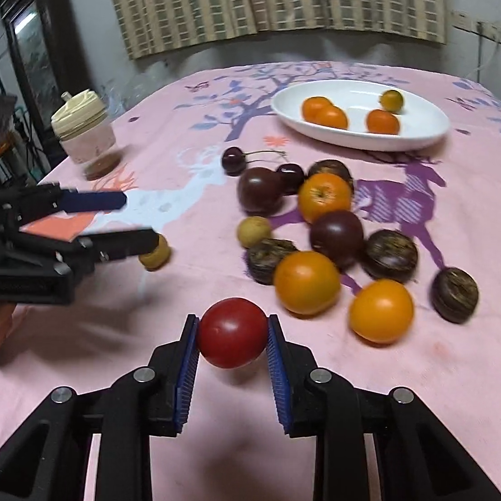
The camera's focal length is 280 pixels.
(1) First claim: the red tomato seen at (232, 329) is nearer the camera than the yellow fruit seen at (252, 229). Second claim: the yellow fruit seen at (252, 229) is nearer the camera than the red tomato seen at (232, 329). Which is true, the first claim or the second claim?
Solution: the first claim
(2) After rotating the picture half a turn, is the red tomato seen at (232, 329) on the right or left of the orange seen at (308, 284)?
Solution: right
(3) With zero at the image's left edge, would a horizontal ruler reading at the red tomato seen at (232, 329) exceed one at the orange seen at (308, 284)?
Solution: no
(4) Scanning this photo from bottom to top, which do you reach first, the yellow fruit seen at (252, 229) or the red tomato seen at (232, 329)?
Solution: the red tomato
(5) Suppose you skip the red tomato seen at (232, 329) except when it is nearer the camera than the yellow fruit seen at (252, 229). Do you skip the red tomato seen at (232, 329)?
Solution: no
